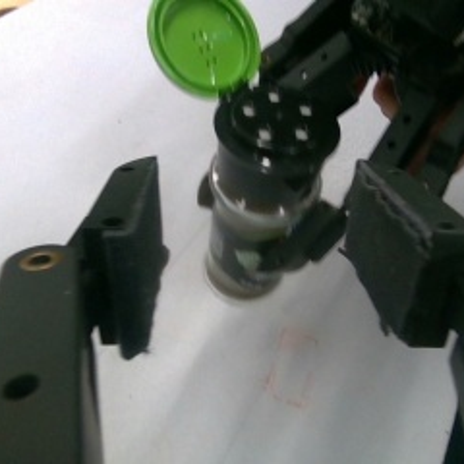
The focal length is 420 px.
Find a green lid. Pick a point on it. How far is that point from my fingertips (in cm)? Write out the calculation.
Where the fingertips would meet: pixel (268, 256), depth ≈ 11.2 cm
Green lid: pixel (203, 35), depth ≈ 14.8 cm
Forward = object depth - fingertip depth = 14.8 - 11.2 = 3.6 cm
Right of the fingertips ≈ -1.9 cm
Down from the fingertips ≈ -7.6 cm
Total distance = sqrt(forward^2 + right^2 + down^2) = sqrt(3.6^2 + (-1.9)^2 + (-7.6)^2) = 8.6 cm
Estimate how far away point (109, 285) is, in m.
0.084
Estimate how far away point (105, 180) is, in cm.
31.5
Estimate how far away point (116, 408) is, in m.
0.231
